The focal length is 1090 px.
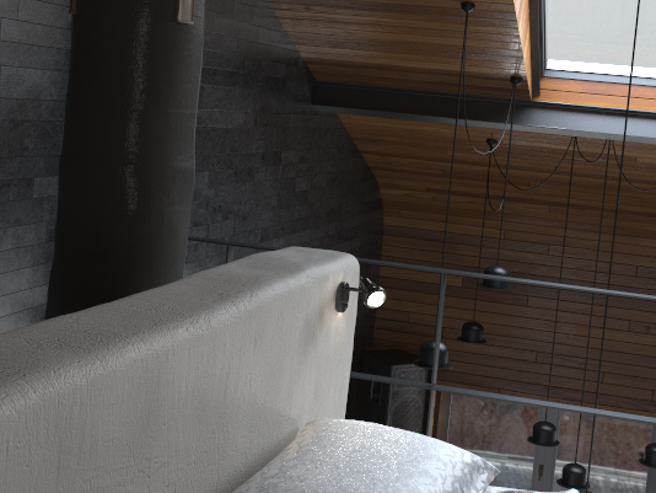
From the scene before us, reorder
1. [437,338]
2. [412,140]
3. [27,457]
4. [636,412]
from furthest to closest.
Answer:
[636,412]
[412,140]
[437,338]
[27,457]

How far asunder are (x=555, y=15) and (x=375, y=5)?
122 cm

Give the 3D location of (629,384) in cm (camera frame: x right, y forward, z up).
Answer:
(242, 870, -111)

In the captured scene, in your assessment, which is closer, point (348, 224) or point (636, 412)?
point (348, 224)

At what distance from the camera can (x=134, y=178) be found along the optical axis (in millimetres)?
3486

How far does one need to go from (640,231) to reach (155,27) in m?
5.84

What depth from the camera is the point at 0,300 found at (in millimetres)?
4242

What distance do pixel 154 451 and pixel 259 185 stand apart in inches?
168

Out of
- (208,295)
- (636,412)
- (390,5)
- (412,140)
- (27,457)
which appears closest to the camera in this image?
(27,457)

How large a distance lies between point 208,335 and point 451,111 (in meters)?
4.75

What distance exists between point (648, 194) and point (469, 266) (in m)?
1.74

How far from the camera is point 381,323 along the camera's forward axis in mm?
9263

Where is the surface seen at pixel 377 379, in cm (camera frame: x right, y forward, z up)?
(21, 452, -54)

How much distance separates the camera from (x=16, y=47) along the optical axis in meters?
4.09

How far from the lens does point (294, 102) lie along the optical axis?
259 inches

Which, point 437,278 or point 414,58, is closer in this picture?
point 414,58

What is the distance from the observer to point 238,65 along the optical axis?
566cm

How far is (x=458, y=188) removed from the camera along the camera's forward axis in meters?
8.53

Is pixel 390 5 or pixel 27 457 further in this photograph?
pixel 390 5

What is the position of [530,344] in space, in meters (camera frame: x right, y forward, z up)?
(1.66, 8.91, -0.80)

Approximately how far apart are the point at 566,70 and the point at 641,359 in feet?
10.1

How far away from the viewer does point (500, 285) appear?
6.36 metres

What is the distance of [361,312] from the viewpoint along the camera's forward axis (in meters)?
8.80
